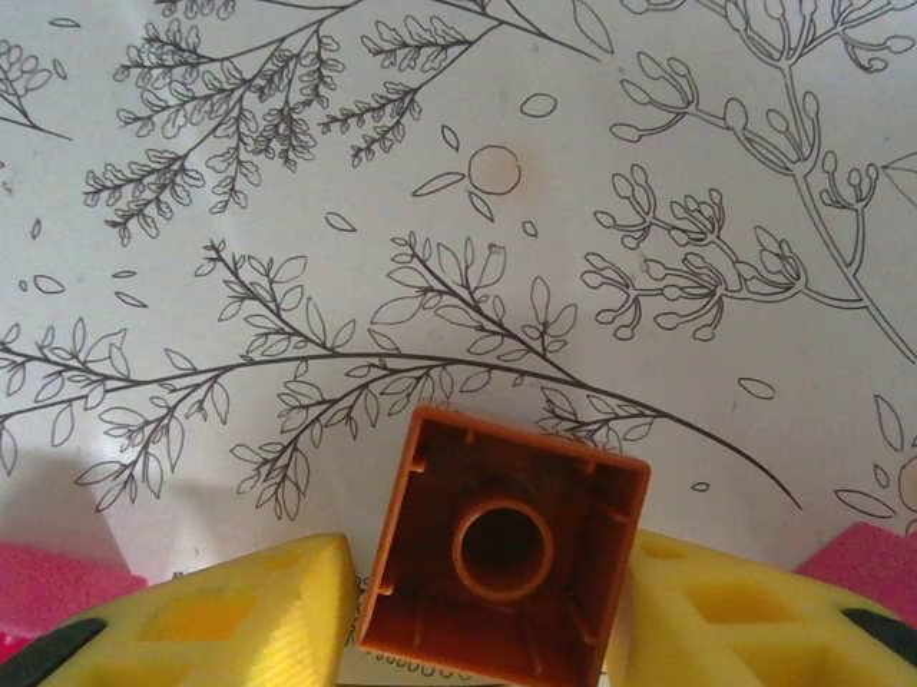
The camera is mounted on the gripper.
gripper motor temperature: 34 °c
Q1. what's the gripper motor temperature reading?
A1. the gripper motor is at 34 °c.

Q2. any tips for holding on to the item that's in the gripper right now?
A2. keep a steady, moderate grip on its opposite sides so it doesn't slip or twist.

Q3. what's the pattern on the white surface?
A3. black line-drawn branches and leaves

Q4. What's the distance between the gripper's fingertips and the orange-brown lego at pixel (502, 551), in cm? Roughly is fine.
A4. 1

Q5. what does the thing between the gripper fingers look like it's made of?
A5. it looks like it's made of hard molded plastic.

